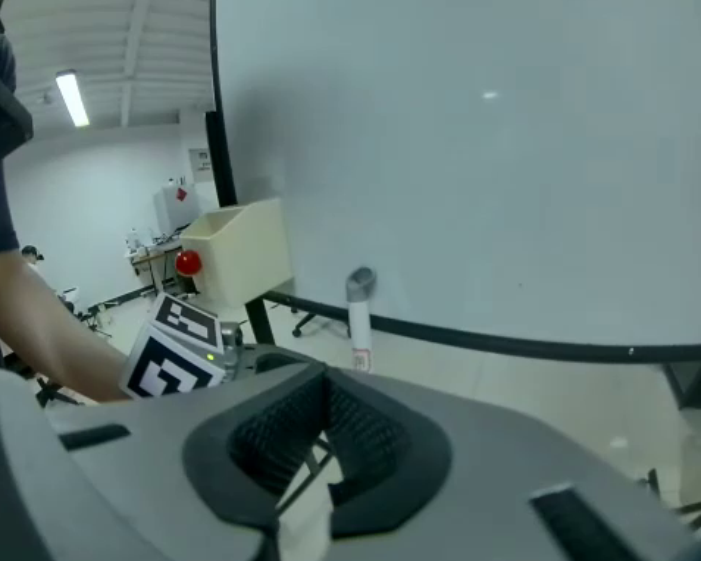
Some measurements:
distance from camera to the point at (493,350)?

0.20 m

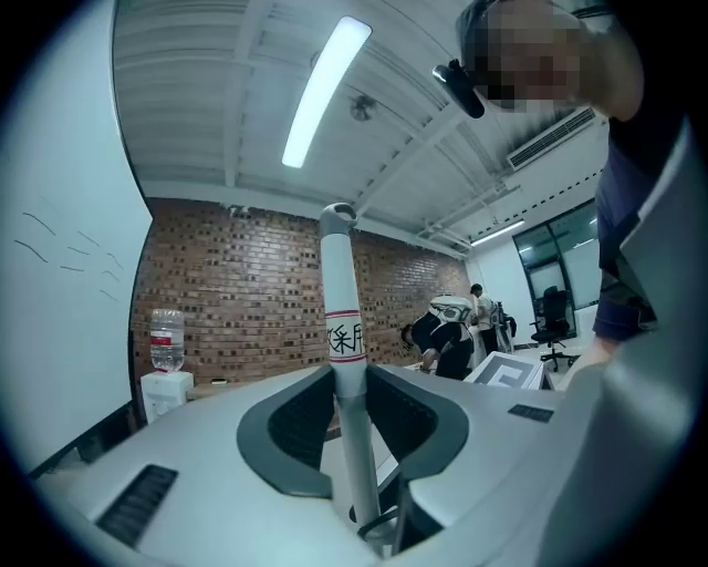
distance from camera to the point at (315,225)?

1.92 m

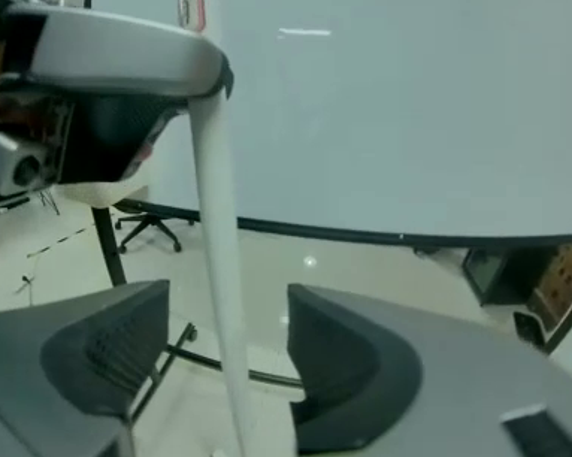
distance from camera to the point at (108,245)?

0.38 m

